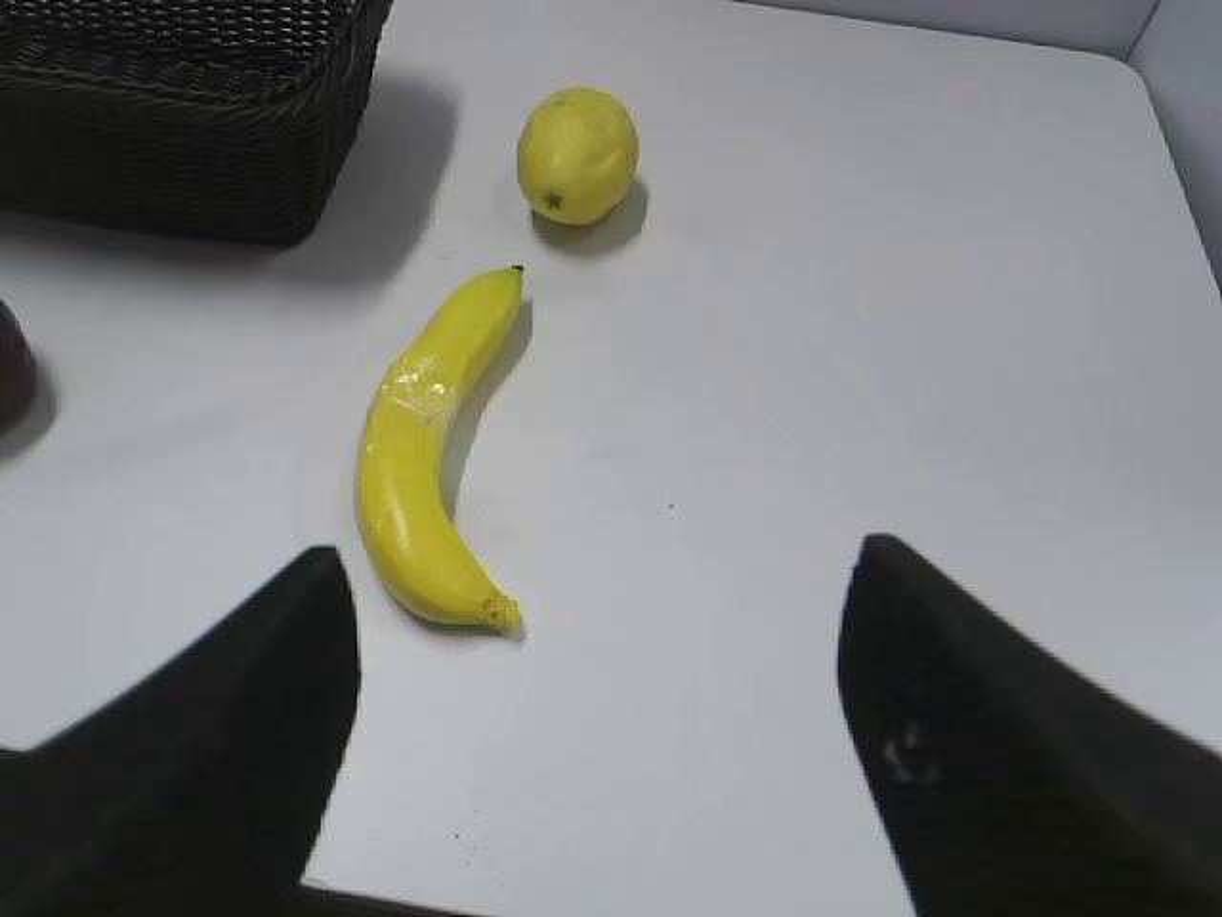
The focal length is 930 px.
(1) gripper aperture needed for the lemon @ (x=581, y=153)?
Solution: From the image, the width of the lemon @ (x=581, y=153) is estimated at 6.0cm.
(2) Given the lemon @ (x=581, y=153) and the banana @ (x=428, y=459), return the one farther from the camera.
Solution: For the lemon @ (x=581, y=153) versus the banana @ (x=428, y=459), the deeper object is the lemon.
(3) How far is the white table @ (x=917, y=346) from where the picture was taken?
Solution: The white table @ (x=917, y=346) is at a depth of 44.3cm.
